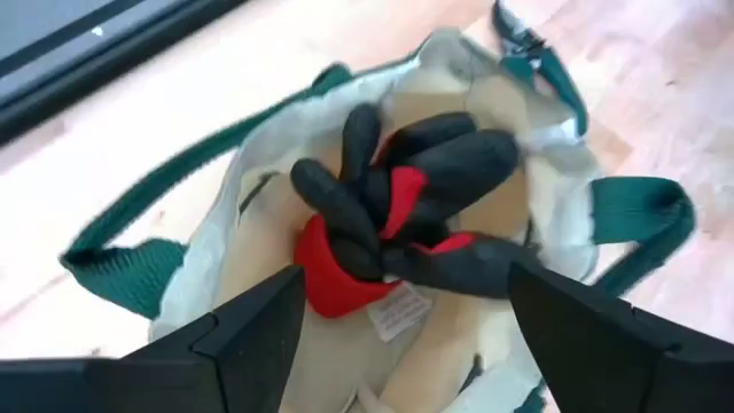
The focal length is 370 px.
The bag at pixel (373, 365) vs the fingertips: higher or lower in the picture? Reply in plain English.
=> In the picture, the bag at pixel (373, 365) appears lower than the fingertips.
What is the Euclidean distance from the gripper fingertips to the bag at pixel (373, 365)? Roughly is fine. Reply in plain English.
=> The Euclidean distance from the gripper fingertips to the bag at pixel (373, 365) is 16 cm.
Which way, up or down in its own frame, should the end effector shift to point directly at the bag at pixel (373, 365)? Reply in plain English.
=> For pointing at the bag at pixel (373, 365), the required vertical shift in the gripper's own frame is down.
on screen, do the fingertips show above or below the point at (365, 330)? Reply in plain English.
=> In the image, the fingertips are above the point at (365, 330).
